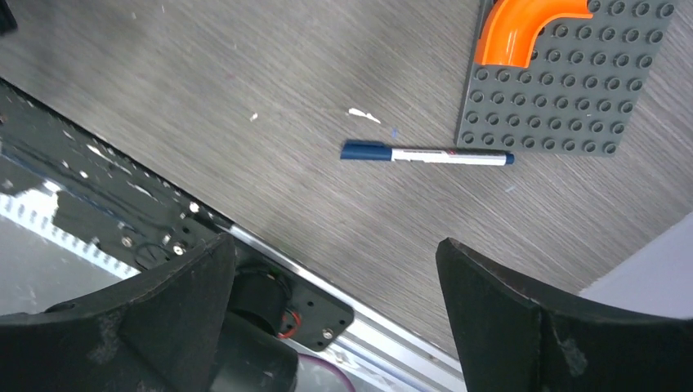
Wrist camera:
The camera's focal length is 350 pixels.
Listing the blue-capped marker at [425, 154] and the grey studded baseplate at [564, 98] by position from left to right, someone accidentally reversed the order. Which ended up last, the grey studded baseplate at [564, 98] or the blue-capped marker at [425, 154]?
the blue-capped marker
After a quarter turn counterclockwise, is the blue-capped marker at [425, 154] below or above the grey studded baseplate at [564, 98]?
below
